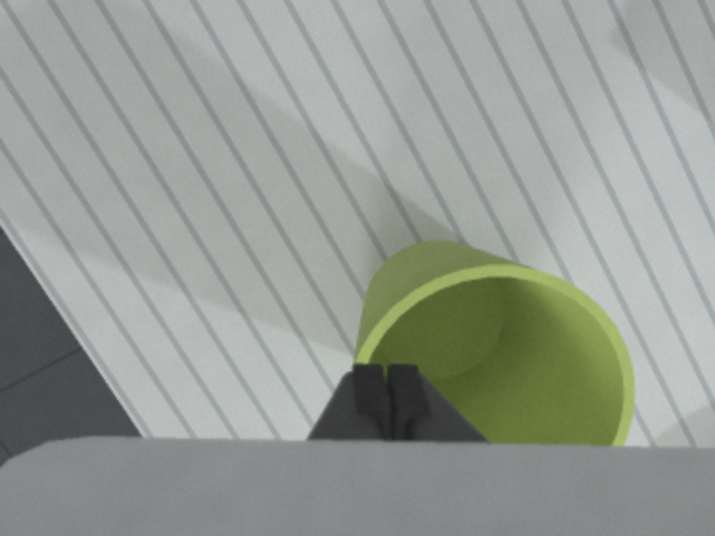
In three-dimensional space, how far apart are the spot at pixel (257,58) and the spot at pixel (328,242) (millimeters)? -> I get 67 millimeters.
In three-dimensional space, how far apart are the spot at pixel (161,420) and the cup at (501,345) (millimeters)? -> I get 125 millimeters.
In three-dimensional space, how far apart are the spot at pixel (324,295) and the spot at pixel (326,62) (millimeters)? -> I get 81 millimeters.
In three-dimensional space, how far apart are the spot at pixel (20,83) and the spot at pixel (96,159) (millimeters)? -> I get 35 millimeters.
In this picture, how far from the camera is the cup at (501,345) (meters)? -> That's 0.297 meters.
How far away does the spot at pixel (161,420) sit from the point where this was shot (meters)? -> Around 0.302 meters.
